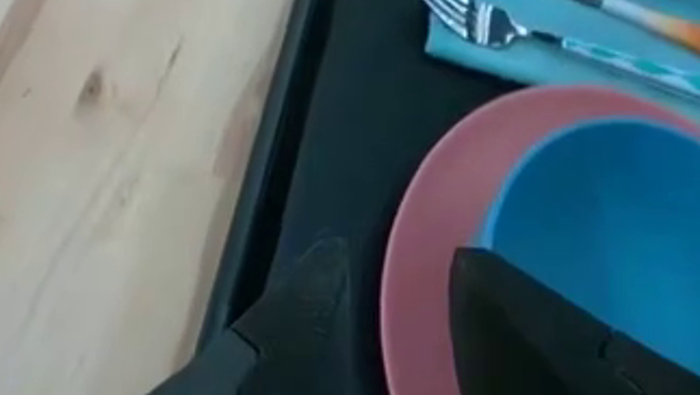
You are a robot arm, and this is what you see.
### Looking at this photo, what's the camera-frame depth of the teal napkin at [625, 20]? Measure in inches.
16.2in

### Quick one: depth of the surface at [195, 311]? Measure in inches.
11.6in

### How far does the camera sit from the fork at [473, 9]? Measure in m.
0.378m

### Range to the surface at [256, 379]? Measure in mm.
65mm

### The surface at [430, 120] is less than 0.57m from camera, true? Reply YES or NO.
YES

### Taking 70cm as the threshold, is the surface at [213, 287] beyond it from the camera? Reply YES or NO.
NO

